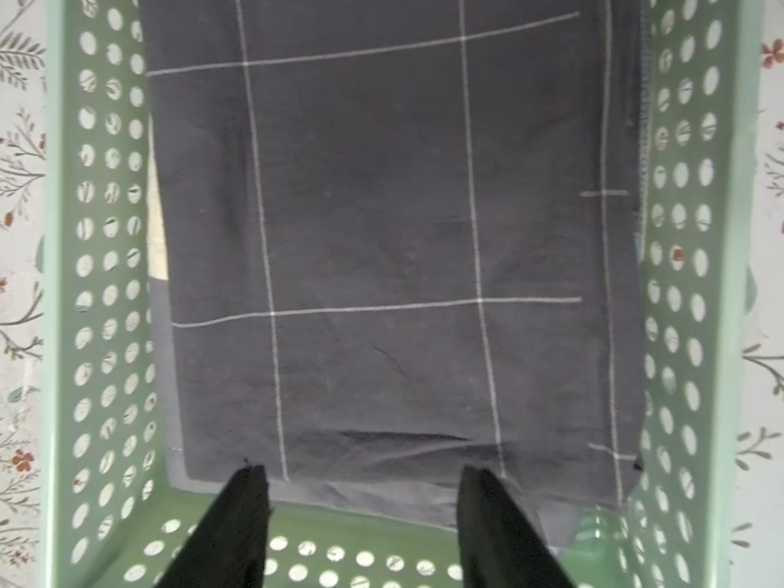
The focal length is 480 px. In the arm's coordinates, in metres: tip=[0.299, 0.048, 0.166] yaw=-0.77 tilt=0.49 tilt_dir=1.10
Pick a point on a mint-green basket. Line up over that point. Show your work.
Mint-green basket: at (62, 248)
Spot straight below the gripper: (412, 357)
Error right in the image ≈ -0.138 m
Error up in the image ≈ 0.042 m
Image right, in the arm's axes = (cos(yaw), sin(yaw)) = (cos(-0.77), sin(-0.77)) = (0.718, -0.696)
Image up, in the arm's axes = (-sin(yaw), cos(yaw)) = (0.696, 0.718)
Move = error right · image right + error up · image up = -0.138 · (0.718, -0.696) + 0.042 · (0.696, 0.718) = (-0.070, 0.126) m
Target = tip + move = (0.299, 0.048) + (-0.070, 0.126) = (0.229, 0.174) m
Distance to move = √((-0.070)² + 0.126²) = 0.144 m
Already lined up (within 0.02 m)? 0.144 ≥ 0.02, so no
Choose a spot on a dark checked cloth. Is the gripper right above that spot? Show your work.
Dark checked cloth: at (371, 176)
Spot straight below the gripper: (412, 357)
Error right in the image ≈ -0.017 m
Error up in the image ≈ 0.070 m
Image right, in the arm's axes = (cos(yaw), sin(yaw)) = (cos(-0.77), sin(-0.77)) = (0.718, -0.696)
Image up, in the arm's axes = (-sin(yaw), cos(yaw)) = (0.696, 0.718)
Move = error right · image right + error up · image up = -0.017 · (0.718, -0.696) + 0.070 · (0.696, 0.718) = (0.037, 0.062) m
Target = tip + move = (0.299, 0.048) + (0.037, 0.062) = (0.336, 0.110) m
Distance to move = √(0.037² + 0.062²) = 0.072 m
Lined up (within 0.02 m)? 0.072 ≥ 0.02, so no
